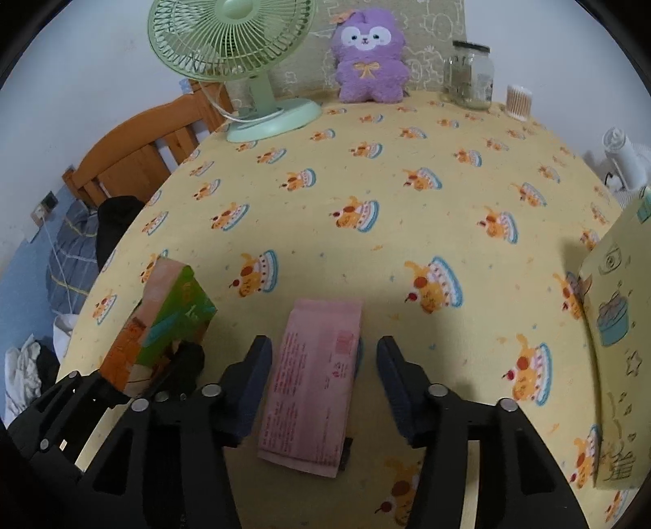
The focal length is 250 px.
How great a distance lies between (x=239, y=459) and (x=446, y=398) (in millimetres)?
104

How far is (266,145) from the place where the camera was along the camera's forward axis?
308 mm

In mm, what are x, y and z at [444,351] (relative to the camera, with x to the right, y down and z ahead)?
(63, 38, 117)

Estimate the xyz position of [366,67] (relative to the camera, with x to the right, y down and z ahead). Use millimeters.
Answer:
(75, -365, 314)

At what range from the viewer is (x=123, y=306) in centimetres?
17.7

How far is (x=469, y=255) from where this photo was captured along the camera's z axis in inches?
5.86

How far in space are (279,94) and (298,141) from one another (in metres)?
0.30

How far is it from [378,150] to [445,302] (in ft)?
0.63

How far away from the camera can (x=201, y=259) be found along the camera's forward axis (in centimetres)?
19.0

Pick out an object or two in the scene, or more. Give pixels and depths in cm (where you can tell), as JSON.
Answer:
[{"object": "flat pink tissue pack", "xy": [313, 379], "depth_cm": 11.4}, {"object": "yellow printed bag", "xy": [614, 346]}]

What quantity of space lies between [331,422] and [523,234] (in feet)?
0.63

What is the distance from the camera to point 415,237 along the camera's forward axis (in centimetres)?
16.6

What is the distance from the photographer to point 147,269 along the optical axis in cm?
19.9

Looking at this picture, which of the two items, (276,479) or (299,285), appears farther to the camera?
(299,285)

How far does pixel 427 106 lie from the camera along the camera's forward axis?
13.26 inches

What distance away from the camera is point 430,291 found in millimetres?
139

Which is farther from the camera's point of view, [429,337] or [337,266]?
[337,266]

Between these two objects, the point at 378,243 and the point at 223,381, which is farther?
the point at 378,243
